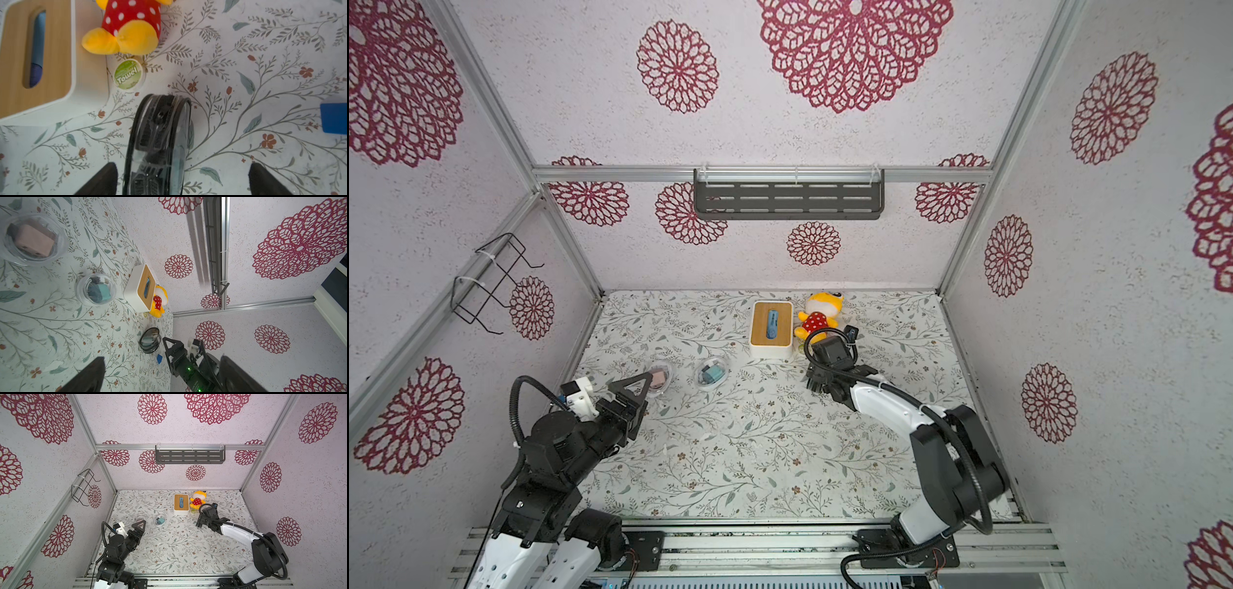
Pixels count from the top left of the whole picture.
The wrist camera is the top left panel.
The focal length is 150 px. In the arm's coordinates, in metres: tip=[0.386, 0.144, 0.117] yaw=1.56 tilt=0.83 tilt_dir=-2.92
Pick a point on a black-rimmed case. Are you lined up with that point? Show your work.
Black-rimmed case: at (158, 155)
Where the gripper would land if lowered straight down: (203, 159)
Offset right in the picture ≈ -0.023 m
Offset up in the picture ≈ 0.008 m
Picture right, in the arm's axes = (cos(yaw), sin(yaw)) = (cos(1.56), sin(1.56)) = (0.011, 1.000)
Picture up, in the arm's axes = (-sin(yaw), cos(yaw)) = (-1.000, 0.011)
Move = offset right × picture right + offset up × picture up = -0.023 × (0.011, 1.000) + 0.008 × (-1.000, 0.011) = (-0.008, -0.023) m
New position = tip + move = (0.386, 0.144) + (-0.008, -0.023) = (0.378, 0.121) m
Length of the move = √((-0.008)² + (-0.023)²) = 0.024 m
Lined up (within 0.02 m)? 0.024 ≥ 0.02, so no
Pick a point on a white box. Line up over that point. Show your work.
White box: at (32, 53)
Where the gripper would land if lowered straight down: (203, 159)
Offset right in the picture ≈ -0.220 m
Offset up in the picture ≈ 0.122 m
Picture right, in the arm's axes = (cos(yaw), sin(yaw)) = (cos(1.56), sin(1.56)) = (0.011, 1.000)
Picture up, in the arm's axes = (-sin(yaw), cos(yaw)) = (-1.000, 0.011)
Move = offset right × picture right + offset up × picture up = -0.220 × (0.011, 1.000) + 0.122 × (-1.000, 0.011) = (-0.124, -0.219) m
New position = tip + move = (0.386, 0.144) + (-0.124, -0.219) = (0.262, -0.075) m
Length of the move = √((-0.124)² + (-0.219)²) = 0.252 m
Lined up before the move (within 0.02 m)? 0.252 ≥ 0.02, so no
